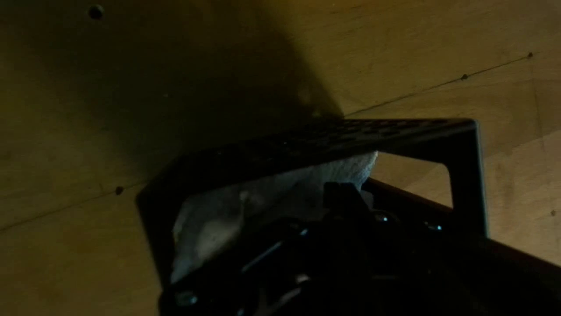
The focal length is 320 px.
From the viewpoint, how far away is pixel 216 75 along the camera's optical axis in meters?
0.234

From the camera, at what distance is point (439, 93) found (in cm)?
27.3

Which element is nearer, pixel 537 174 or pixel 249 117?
pixel 249 117

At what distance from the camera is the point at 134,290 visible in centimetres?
24.4

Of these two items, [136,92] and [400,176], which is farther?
[400,176]

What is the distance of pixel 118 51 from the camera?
0.718 ft

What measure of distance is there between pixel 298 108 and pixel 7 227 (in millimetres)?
221

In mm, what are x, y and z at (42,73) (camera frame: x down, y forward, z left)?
(-56, 211, 157)

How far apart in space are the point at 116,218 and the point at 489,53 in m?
0.332

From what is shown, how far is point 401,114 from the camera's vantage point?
0.268 meters

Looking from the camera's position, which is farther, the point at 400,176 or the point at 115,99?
the point at 400,176

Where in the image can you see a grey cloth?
(268, 197)

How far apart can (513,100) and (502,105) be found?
1.2 cm

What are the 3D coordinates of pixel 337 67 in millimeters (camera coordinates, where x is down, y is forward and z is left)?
(-72, 251, -43)

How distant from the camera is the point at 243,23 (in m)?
0.232

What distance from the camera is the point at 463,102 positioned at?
0.279 meters

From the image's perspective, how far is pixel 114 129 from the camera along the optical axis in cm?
22.5

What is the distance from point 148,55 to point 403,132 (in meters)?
0.181
